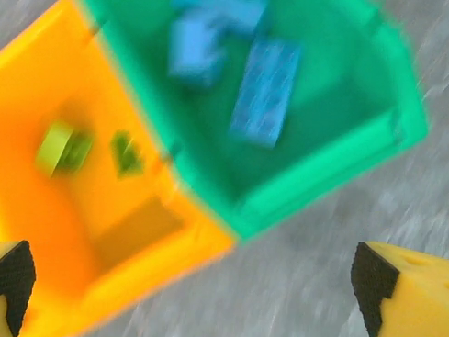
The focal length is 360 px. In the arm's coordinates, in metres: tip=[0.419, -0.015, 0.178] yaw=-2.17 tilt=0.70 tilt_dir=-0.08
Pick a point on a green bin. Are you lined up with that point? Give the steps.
Green bin: pixel (316, 176)
Going straight down, the gripper lands at: (272, 213)
Error right in the image: about 0.024 m
Error up in the image: about 0.020 m
Image right, in the arm's axes = (cos(yaw), sin(yaw)) = (cos(-2.17), sin(-2.17)) = (-0.564, -0.826)
Image up, in the arm's axes = (-sin(yaw), cos(yaw)) = (0.826, -0.564)
Move = error right * image right + error up * image up = 0.024 * (-0.564, -0.826) + 0.020 * (0.826, -0.564) = (0.003, -0.031) m
Target = tip + move = (0.419, -0.015) + (0.003, -0.031) = (0.422, -0.046) m
Length of the move = sqrt(0.003^2 + (-0.031)^2) = 0.031 m
Lined up (within 0.02 m)? 0.031 >= 0.02, so no
